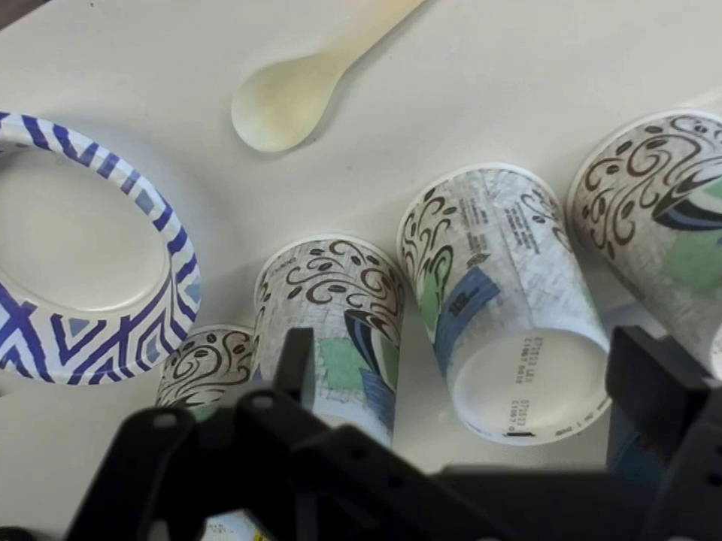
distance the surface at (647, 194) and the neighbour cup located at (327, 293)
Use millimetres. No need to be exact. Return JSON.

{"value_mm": 148}

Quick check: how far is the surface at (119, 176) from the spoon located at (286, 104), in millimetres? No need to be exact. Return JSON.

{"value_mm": 79}

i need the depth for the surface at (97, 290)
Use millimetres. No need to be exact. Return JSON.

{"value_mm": 311}

